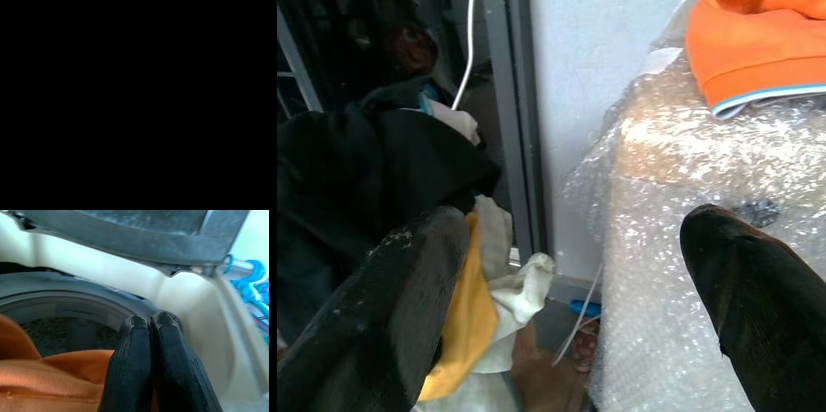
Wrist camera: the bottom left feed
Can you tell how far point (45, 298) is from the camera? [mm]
385 millimetres
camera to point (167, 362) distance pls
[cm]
5.8 centimetres
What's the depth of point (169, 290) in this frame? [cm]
32.7 centimetres
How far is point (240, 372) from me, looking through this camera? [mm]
156 millimetres
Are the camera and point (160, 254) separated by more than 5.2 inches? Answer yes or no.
yes
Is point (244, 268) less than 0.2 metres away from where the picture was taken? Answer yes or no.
no
